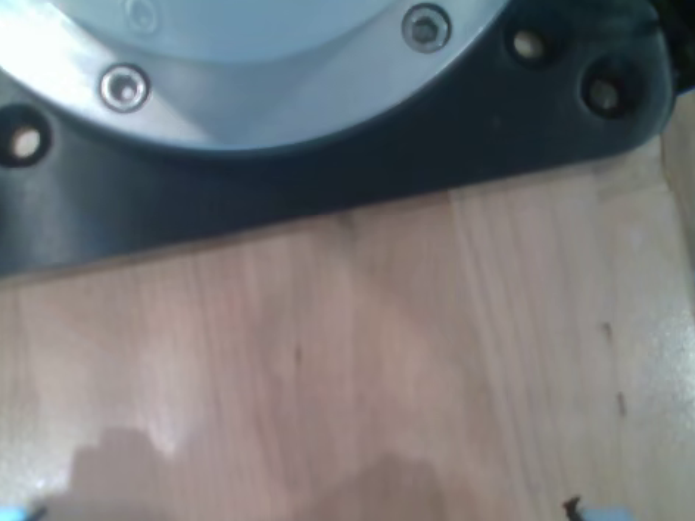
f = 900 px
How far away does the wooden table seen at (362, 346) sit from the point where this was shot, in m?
0.171 meters
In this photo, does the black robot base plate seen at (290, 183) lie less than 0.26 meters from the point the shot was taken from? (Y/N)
Y
